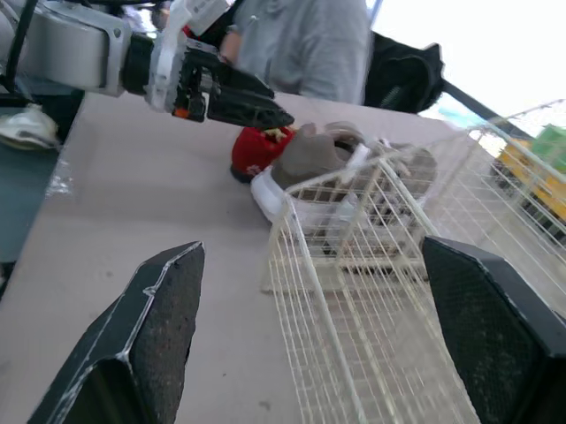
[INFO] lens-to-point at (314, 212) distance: 0.339 metres
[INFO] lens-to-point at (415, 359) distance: 0.292 metres
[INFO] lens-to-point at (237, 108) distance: 0.299 metres
